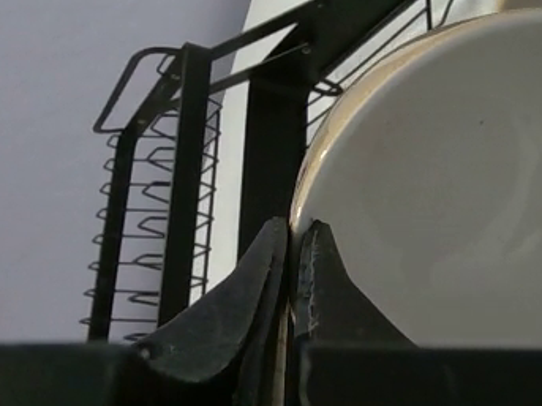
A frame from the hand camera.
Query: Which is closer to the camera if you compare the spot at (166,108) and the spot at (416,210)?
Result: The spot at (416,210) is the nearer one.
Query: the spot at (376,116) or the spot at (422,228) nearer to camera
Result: Closer: the spot at (376,116)
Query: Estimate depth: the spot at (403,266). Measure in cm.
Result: Close to 16.5 centimeters.
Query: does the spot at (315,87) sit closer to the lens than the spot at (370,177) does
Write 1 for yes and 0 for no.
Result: 0
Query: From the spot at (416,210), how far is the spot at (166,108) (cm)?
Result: approx 37.6 centimeters
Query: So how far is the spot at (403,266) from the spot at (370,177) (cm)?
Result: It comes to 3.0 centimeters.
